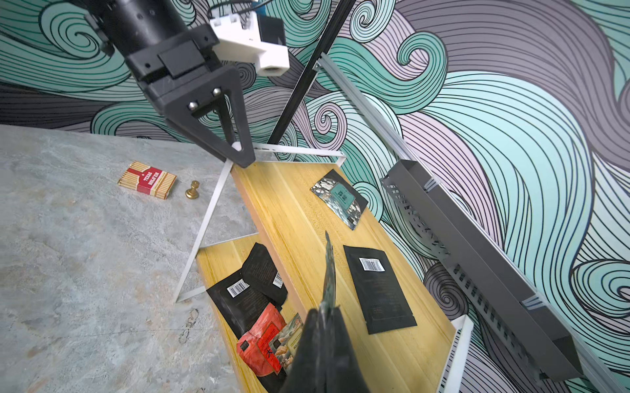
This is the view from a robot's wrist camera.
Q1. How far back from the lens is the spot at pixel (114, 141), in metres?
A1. 0.540 m.

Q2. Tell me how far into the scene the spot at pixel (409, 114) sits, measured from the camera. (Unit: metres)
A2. 0.590 m.

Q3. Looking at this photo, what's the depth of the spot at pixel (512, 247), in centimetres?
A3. 46.7 cm.

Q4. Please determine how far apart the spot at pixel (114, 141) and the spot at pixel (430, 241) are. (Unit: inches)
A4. 29.5 in.

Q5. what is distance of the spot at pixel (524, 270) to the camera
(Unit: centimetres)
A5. 45.6 cm.

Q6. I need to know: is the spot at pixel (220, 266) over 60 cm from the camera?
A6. No.

